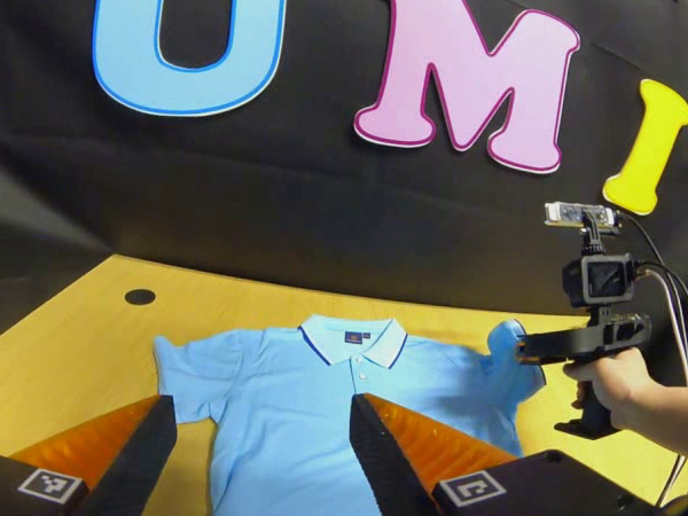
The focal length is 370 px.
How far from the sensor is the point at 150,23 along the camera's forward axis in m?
0.356

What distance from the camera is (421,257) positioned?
61.6 cm

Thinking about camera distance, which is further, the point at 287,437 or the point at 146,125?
the point at 146,125

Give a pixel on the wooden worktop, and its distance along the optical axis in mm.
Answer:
(51, 356), 351 mm

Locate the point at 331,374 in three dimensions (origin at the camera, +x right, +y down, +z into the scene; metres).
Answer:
(-0.012, 0.180, 0.485)

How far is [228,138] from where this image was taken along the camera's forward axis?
18.42 inches

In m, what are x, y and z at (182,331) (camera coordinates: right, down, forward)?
(-0.229, 0.126, 0.493)

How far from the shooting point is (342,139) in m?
0.480

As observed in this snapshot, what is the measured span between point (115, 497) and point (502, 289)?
0.695m

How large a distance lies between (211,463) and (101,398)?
0.150 m

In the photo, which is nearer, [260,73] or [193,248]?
[260,73]

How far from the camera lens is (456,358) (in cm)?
54.7

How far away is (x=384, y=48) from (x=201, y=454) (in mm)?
587

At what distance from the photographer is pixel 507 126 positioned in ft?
1.572

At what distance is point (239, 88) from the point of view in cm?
42.3

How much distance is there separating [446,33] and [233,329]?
577 mm

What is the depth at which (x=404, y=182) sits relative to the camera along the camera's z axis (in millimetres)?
524
